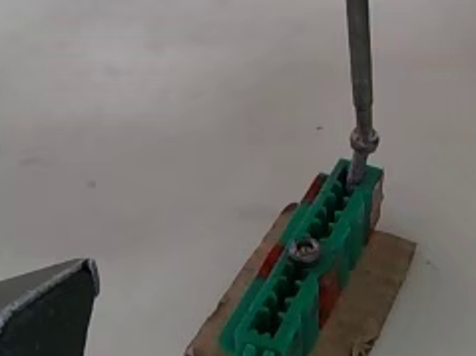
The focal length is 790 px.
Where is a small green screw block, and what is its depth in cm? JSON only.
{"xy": [269, 337], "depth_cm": 12.4}
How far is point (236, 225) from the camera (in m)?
0.16
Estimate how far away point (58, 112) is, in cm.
18.1
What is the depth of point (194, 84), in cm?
18.7
